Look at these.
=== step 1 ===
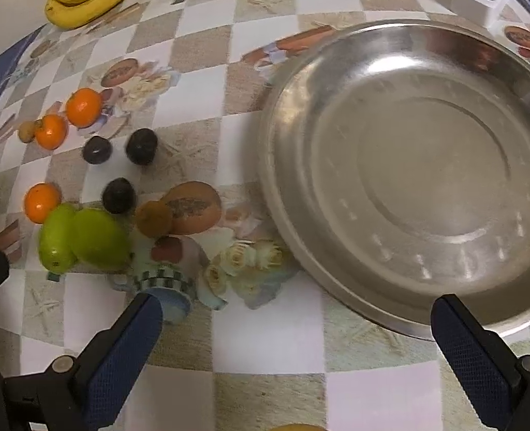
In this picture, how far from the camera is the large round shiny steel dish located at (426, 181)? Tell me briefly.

The depth is 18.7cm.

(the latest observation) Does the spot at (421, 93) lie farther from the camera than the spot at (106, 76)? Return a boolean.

false

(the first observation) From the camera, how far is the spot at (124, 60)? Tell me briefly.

Depth: 30.6cm.

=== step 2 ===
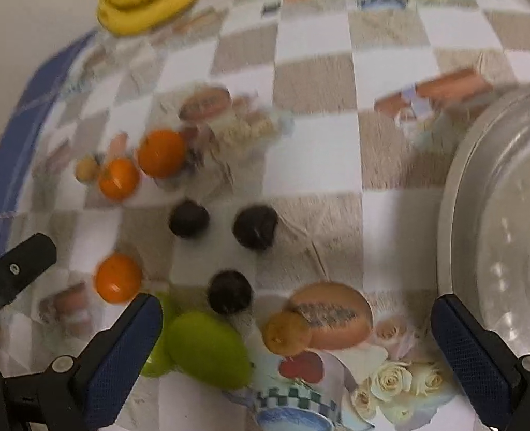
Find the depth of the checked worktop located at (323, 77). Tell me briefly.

Looks like 22.7cm.

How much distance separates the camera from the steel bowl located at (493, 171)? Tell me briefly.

The depth is 15.1cm.

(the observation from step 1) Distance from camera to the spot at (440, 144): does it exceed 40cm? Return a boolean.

false

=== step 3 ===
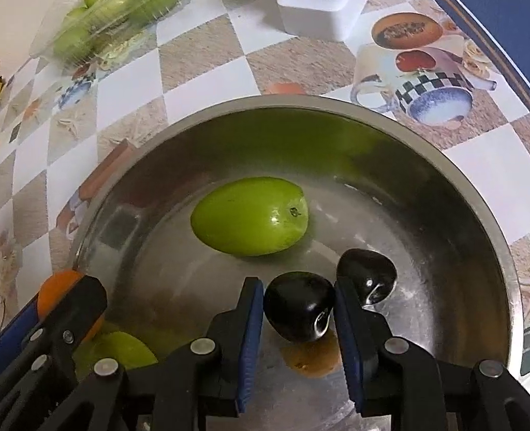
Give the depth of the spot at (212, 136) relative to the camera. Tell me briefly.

16.3cm from the camera.

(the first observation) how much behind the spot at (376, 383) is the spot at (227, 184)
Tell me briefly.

That's about 6.6cm.

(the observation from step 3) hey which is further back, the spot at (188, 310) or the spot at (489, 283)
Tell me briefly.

It would be the spot at (188, 310).

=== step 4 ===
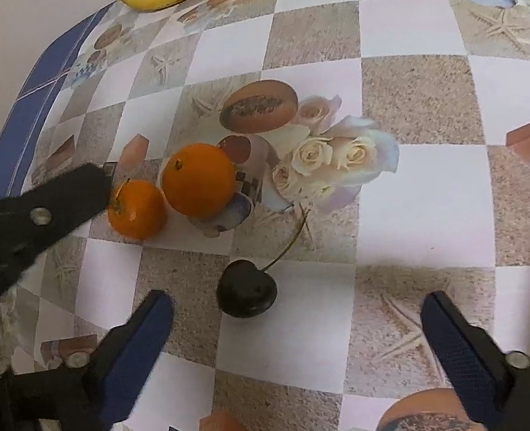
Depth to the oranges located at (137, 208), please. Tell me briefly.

Approximately 17.1cm.

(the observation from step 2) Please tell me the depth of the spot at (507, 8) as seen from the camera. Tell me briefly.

18.8cm.

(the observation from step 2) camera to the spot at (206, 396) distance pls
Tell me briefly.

It's roughly 17.8cm from the lens.

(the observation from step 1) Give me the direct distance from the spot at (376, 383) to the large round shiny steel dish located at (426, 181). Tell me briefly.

Estimated: 13.0cm.

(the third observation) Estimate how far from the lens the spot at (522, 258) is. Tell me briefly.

I'd say 12.2cm.

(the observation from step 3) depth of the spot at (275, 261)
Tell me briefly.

About 16.1cm from the camera.

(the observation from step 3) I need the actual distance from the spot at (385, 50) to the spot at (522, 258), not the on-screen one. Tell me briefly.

Straight line: 15.3cm.

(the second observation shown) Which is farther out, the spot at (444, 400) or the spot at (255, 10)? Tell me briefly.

My answer is the spot at (255, 10).

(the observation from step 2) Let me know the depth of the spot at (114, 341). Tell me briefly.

Approximately 7.7cm.

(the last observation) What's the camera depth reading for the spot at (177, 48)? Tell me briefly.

Around 24.8cm.

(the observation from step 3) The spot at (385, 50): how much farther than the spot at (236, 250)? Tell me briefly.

Around 3.3cm, I think.

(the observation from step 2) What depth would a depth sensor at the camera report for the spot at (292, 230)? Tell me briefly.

19.7cm.

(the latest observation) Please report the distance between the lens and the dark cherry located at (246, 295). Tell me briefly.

About 13.8cm from the camera.

